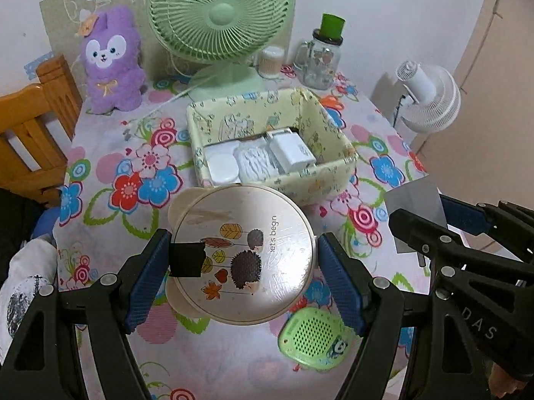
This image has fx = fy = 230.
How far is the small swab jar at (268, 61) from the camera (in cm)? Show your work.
Real size ≈ 5.8 cm
Edges: (257, 60), (282, 64)
Size in pixels = √((282 - 257)² + (64 - 60)²) = 25 px
Distance = focal length · real size / size in pixels = 230 · 5.8 / 25 = 53.4 cm
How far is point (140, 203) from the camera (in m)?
0.322
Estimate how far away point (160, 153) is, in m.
0.381
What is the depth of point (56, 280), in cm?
36.4
